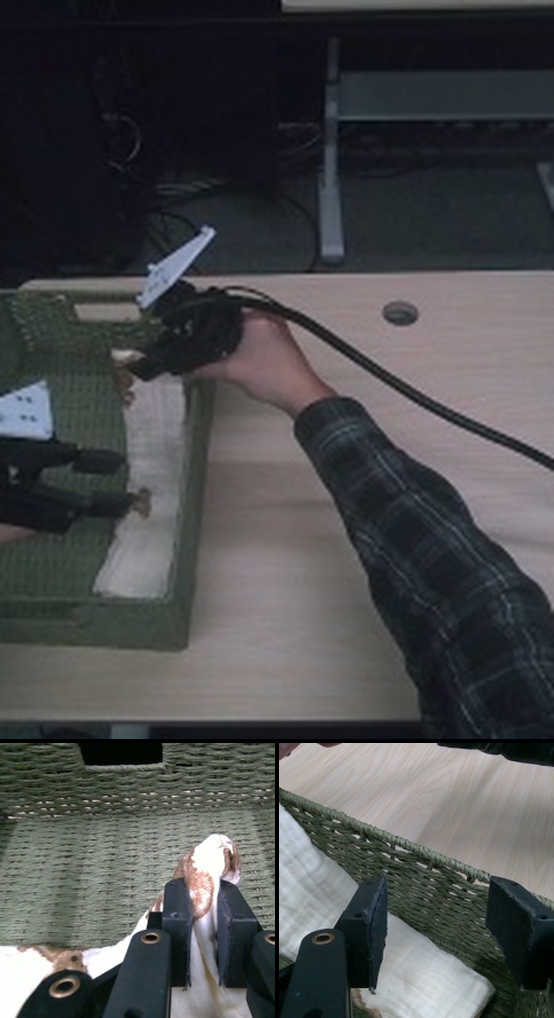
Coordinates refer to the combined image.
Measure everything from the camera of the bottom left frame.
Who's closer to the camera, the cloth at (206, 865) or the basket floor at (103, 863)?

The cloth

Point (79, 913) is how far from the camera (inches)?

10.0 in

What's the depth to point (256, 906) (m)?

0.233 m

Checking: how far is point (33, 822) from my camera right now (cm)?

33.0 cm

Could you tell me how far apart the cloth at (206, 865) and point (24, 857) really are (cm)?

25.9 cm

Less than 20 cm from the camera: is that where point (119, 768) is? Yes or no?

No

